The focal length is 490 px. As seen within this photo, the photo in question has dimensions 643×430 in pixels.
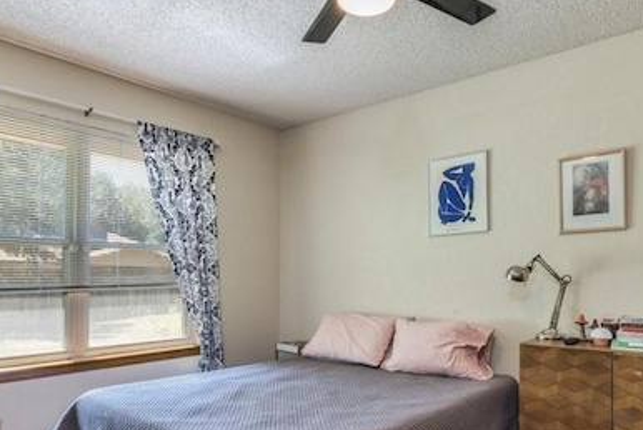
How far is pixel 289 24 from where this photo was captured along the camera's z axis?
267 centimetres

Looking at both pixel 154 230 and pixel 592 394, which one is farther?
pixel 154 230

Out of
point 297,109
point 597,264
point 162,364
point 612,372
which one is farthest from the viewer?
point 297,109

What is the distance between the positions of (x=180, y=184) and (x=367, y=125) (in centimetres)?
150

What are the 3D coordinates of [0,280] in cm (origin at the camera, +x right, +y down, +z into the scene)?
(-184, 38, 273)

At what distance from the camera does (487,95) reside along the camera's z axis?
10.9ft

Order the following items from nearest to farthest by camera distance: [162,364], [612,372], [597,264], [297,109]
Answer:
[612,372], [597,264], [162,364], [297,109]

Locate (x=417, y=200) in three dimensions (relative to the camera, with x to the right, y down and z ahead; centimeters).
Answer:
(68, -9, 358)

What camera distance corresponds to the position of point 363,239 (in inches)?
152

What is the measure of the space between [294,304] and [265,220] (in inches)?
30.4

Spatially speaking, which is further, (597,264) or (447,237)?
(447,237)

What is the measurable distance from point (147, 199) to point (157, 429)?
1.99m

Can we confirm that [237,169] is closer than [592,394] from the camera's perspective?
No

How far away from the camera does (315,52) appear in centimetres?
301

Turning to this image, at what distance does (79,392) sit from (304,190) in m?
2.33

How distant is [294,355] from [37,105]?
2414mm

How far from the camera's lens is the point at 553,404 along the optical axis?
2.46 metres

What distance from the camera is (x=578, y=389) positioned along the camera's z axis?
7.88 feet

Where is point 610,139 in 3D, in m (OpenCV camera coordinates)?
(1.60, -0.41, 2.82)

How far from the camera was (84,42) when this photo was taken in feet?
9.39

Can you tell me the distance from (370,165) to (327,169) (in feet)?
1.42

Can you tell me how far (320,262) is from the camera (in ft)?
13.4

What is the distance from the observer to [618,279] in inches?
107
